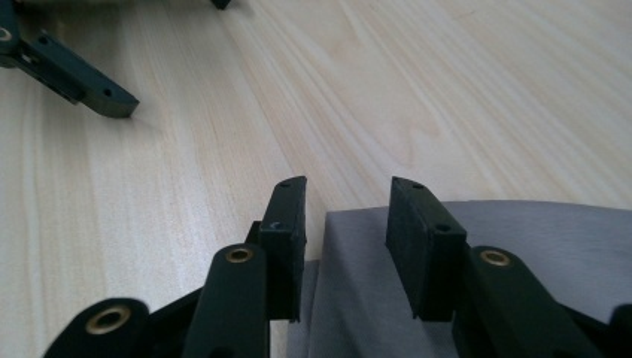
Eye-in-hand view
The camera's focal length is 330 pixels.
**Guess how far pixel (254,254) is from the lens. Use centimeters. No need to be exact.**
~7 cm.

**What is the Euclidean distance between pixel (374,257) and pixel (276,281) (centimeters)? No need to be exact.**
~4 cm.

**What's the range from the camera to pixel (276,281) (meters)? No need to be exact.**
~0.07 m.

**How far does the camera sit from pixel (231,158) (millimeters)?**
~147 mm.

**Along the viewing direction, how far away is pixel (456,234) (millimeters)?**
~69 mm.

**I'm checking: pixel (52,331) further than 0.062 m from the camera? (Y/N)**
Y.

